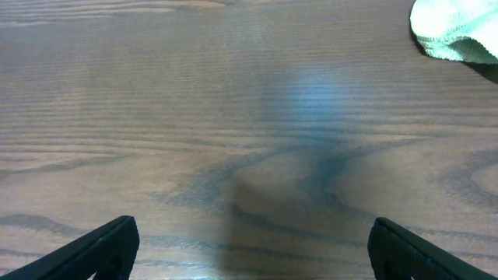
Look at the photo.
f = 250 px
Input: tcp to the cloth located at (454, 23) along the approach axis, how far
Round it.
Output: Around 8 in
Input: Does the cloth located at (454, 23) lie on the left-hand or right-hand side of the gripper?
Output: Right
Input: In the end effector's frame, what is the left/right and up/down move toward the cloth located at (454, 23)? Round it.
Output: 8 in to the right, then 3 in up
